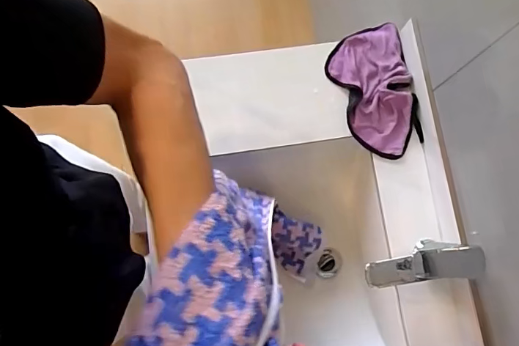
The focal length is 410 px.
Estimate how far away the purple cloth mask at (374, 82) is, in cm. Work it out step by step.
Edge pixels: (357, 31), (396, 159)
True span: about 24.4 cm
Apparent span = sqrt((396 - 357)^2 + (159 - 31)^2) = 134 px
Distance from the camera = focal length * true span / apparent span = 410 * 24.4 / 134 = 74.7 cm
